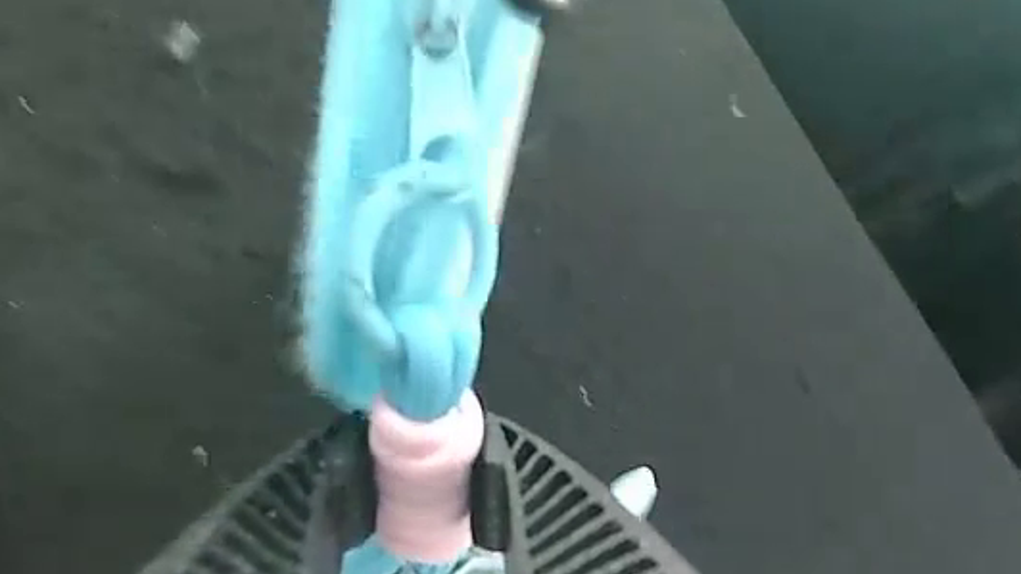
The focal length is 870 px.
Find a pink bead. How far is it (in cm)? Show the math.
Location: (425, 477)
Edges: (377, 483), (468, 475)
Size in the image = sqrt((468 - 377)**2 + (483 - 475)**2) = 91 px
Real size ~ 1.3 cm
Depth = focal length * real size / size in the image = 870 * 1.3 / 91 = 12.4 cm
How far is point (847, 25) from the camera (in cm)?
75.3
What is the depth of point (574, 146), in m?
0.39
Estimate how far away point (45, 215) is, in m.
0.26
